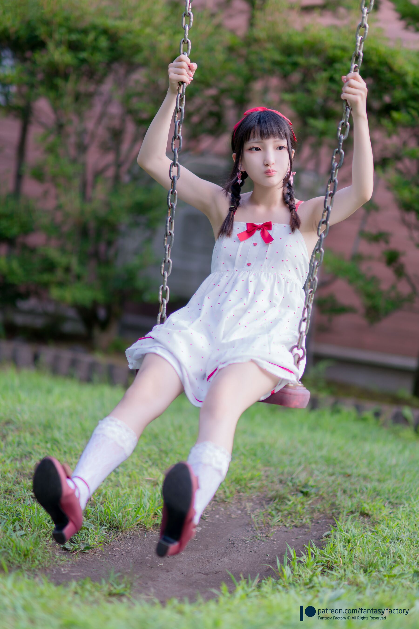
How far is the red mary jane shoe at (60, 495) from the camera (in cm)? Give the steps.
Edges: (41, 460), (75, 533)
Real size across the view ~ 18.7 cm
Size in pixels = sqrt((75 - 41)**2 + (533 - 460)**2) = 81 px
Focal length ~ 1480 px
Distance = focal length * real size / size in pixels = 1480 * 18.7 / 81 = 341.7 cm
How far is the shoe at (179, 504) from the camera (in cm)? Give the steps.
Edges: (183, 462), (174, 554)
Real size across the view ~ 21.6 cm
Size in pixels = sqrt((183 - 174)**2 + (554 - 462)**2) = 92 px
Distance = focal length * real size / size in pixels = 1480 * 21.6 / 92 = 347.5 cm
